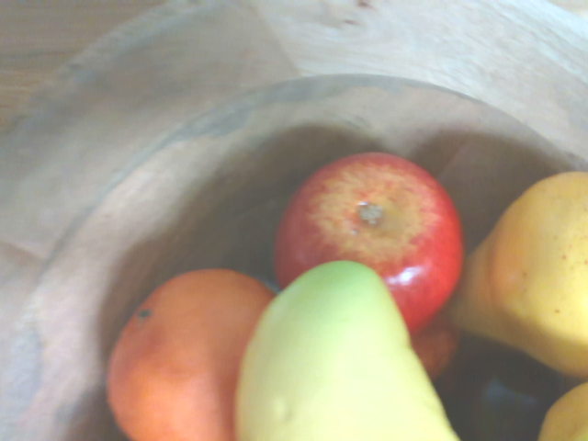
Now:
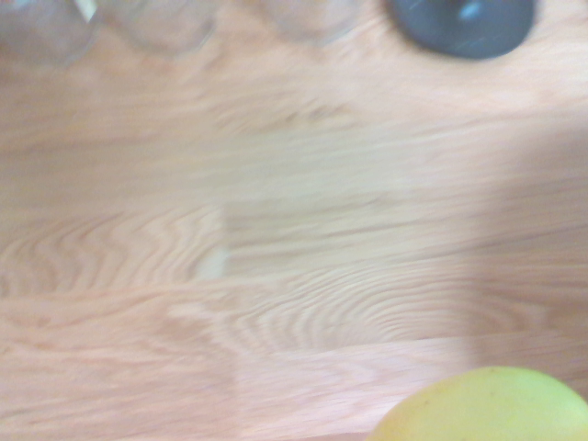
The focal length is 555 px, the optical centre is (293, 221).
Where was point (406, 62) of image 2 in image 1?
out of view
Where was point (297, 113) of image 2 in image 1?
out of view
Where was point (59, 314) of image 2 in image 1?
out of view
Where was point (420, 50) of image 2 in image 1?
out of view
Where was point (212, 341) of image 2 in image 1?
out of view
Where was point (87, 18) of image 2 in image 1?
out of view
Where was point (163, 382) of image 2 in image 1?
out of view
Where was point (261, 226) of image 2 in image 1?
out of view
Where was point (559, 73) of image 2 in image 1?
out of view
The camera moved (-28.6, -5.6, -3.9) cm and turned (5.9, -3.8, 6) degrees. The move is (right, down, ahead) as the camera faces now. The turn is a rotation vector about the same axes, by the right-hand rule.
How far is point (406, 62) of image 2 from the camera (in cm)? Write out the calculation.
In image 1: out of view, so can't triangulate
Depth ≈ 39.2 cm
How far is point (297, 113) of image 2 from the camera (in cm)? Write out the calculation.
In image 1: out of view, so can't triangulate
Depth ≈ 38.3 cm
